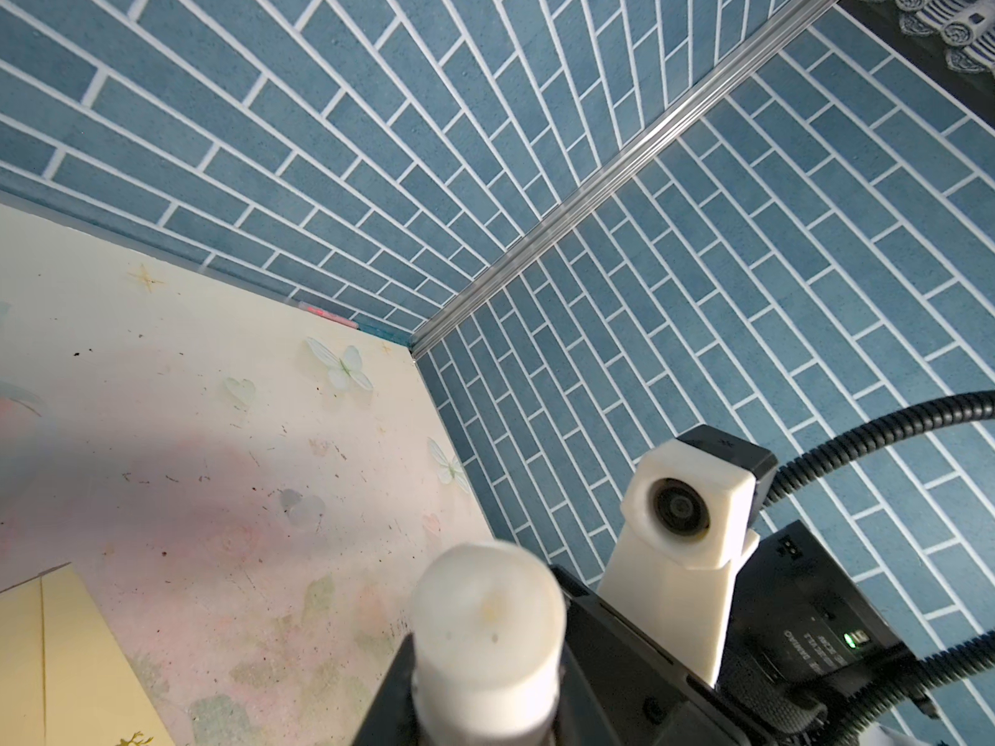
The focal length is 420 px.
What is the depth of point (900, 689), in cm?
16.6
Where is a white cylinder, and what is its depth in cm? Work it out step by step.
Position in the image: (489, 604)
Edges: (414, 643), (562, 643)
Size in the image = 562 - 414 = 148 px
Physical size: about 2.2 cm
Depth = focal length * physical size / size in the image = 420 * 2.2 / 148 = 6.2 cm
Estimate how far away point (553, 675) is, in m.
0.064
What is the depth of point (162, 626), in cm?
29.1
